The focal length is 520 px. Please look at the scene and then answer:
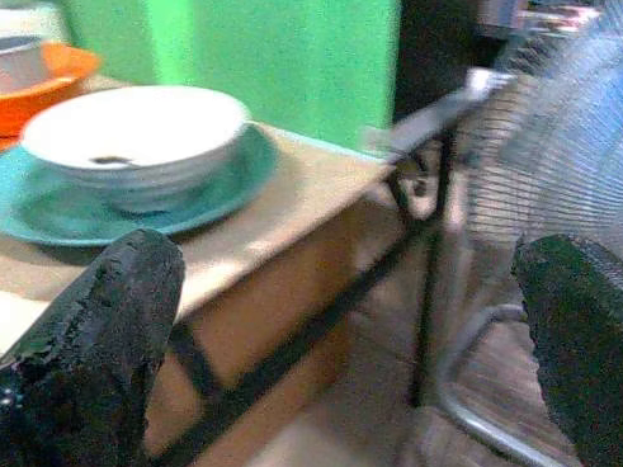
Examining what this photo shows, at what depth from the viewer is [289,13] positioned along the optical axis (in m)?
0.45

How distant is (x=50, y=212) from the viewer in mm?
379

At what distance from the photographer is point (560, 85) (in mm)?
402

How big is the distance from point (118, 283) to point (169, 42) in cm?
55.7

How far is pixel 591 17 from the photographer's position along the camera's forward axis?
0.39 metres

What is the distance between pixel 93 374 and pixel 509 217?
44.1cm

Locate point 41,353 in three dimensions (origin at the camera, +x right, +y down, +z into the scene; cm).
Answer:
(-3.2, 1.4, 6.1)

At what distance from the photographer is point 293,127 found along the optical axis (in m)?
0.51

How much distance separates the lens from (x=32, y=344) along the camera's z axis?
62mm

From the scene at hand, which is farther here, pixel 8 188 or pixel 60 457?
pixel 8 188

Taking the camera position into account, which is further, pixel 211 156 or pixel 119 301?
pixel 211 156

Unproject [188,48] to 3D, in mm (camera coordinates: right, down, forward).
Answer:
(-135, -202, 554)

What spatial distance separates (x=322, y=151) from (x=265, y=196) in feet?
0.31

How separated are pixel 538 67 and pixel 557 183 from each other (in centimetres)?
9.7

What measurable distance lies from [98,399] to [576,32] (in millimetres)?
440

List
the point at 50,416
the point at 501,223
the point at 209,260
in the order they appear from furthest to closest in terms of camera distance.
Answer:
the point at 501,223 > the point at 209,260 > the point at 50,416

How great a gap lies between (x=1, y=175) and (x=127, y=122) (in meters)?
0.10

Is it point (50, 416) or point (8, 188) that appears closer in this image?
point (50, 416)

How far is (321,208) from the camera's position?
0.40 meters

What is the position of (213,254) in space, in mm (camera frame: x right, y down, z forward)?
(-65, 14, 344)

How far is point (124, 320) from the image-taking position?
7.4cm

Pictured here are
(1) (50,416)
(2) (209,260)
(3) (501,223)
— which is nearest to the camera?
(1) (50,416)

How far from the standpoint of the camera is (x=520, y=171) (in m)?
0.44
